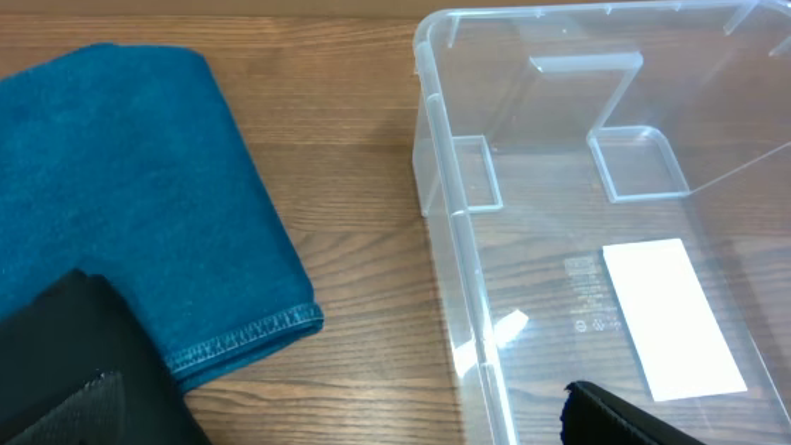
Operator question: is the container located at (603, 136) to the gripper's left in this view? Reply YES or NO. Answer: NO
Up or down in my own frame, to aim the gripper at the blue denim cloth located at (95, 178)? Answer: Down.
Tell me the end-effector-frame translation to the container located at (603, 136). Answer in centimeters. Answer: 24.4 cm to the right, 3.1 cm down, 35.1 cm forward.
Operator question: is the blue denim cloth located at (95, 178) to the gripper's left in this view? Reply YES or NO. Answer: YES
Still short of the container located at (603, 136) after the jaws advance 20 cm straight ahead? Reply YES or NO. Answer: YES
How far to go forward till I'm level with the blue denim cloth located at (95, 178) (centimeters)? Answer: Approx. 25.9 cm.
